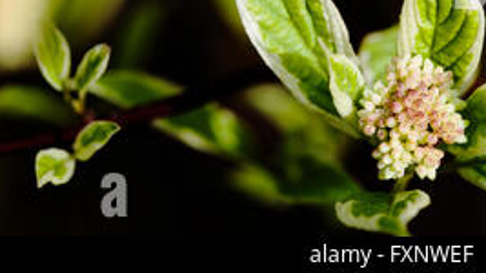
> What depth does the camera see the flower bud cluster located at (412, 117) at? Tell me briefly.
It's roughly 26.5 cm from the lens.
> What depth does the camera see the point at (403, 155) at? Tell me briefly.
It's roughly 26.6 cm from the lens.
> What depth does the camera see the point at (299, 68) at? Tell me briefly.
It's roughly 27.4 cm from the lens.
